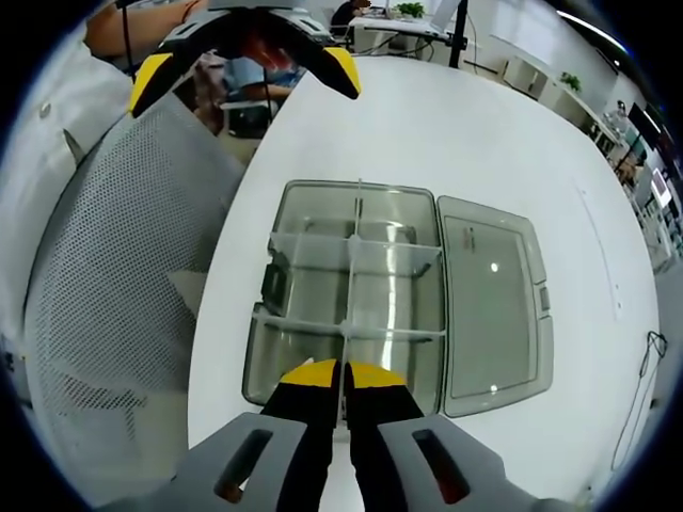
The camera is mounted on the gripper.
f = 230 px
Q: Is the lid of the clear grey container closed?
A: No, it's open.
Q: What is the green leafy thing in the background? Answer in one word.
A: Plant
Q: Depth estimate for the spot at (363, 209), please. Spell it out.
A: nineteen centimetres
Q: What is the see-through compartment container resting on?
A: A white table
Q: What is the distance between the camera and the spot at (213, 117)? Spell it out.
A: seventy-five centimetres
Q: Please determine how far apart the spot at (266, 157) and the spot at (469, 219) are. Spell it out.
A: twenty-four centimetres
